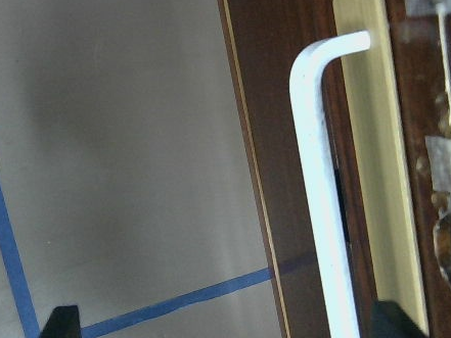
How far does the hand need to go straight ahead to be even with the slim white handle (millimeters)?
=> 29 mm
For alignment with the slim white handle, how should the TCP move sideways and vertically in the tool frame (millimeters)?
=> right 35 mm and up 85 mm
